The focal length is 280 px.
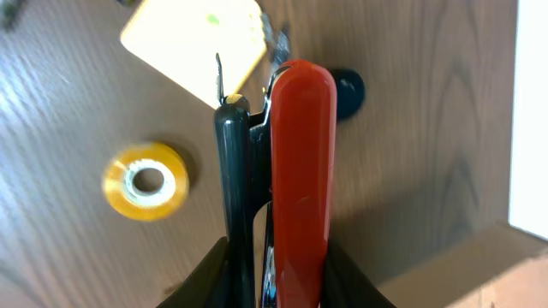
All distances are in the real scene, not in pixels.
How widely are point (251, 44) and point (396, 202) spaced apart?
0.23 m

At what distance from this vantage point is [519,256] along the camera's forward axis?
195 millimetres

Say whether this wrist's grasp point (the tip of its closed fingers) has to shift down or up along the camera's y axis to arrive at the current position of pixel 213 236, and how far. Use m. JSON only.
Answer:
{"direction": "down", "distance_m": 0.040}

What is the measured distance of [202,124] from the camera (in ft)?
0.72

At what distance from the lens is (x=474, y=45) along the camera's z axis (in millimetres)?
302

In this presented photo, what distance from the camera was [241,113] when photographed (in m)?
0.07

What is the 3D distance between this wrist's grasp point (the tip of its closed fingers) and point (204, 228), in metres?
0.16

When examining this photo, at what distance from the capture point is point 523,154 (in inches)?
14.51

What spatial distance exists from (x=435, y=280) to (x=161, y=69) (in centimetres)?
24.0

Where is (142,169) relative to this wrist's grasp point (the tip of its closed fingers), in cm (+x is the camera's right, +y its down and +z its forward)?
(-9.9, -2.2, 11.3)

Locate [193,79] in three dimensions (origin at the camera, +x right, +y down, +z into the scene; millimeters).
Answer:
(-59, -53, 199)

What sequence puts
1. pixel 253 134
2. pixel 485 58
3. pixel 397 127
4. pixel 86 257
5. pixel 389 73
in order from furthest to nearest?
pixel 485 58, pixel 397 127, pixel 389 73, pixel 86 257, pixel 253 134

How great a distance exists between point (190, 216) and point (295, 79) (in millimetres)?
203

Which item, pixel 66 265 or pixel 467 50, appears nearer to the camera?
pixel 66 265

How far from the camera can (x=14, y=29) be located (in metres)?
0.17

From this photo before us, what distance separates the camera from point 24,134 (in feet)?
0.59

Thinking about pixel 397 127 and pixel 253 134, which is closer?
pixel 253 134

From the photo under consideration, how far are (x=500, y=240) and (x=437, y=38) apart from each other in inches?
7.80

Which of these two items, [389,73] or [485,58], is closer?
[389,73]

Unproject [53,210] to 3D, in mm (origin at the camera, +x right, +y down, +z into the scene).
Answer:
(-159, 40, 197)

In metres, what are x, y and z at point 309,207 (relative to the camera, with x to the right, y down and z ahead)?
(0.008, 0.013, 0.069)

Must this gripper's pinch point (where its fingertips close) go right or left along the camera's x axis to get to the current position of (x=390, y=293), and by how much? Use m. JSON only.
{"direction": "right", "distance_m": 0.080}

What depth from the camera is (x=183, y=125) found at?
0.21 metres

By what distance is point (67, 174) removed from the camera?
194 millimetres

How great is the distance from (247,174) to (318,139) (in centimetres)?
2.0

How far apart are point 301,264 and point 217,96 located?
16.0 centimetres

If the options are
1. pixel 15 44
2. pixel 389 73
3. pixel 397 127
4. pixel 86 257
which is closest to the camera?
pixel 15 44
